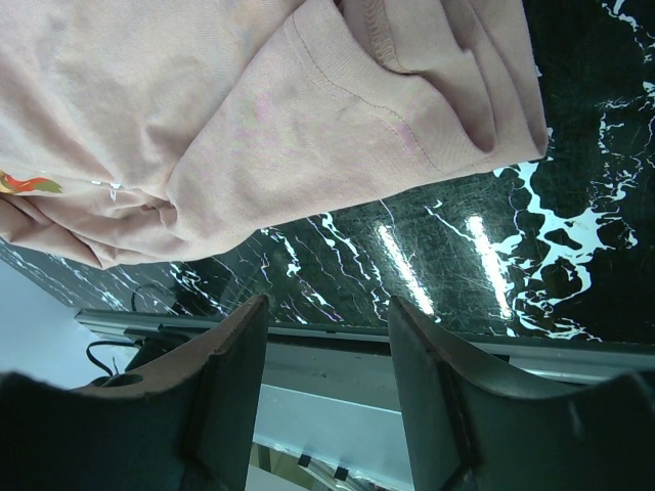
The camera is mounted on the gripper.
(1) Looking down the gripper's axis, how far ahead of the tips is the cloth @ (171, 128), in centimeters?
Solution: About 12.0 cm.
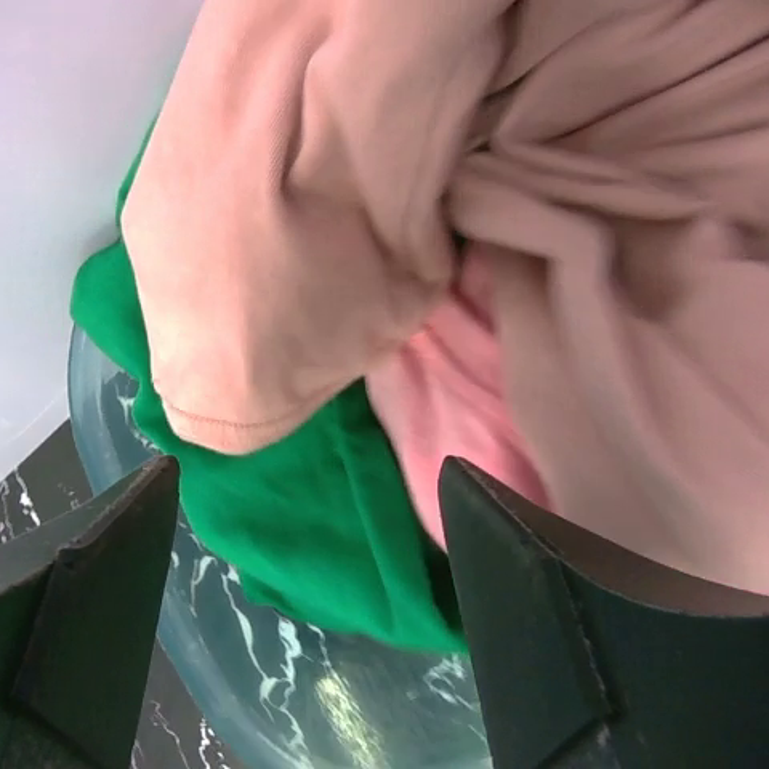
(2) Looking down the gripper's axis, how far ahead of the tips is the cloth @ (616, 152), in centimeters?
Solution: About 6.9 cm.
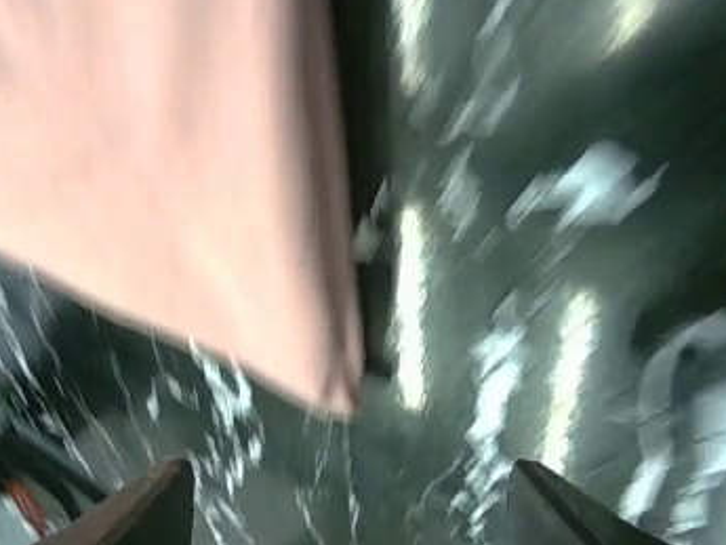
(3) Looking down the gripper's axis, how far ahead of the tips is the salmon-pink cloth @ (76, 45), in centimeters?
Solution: About 6.4 cm.
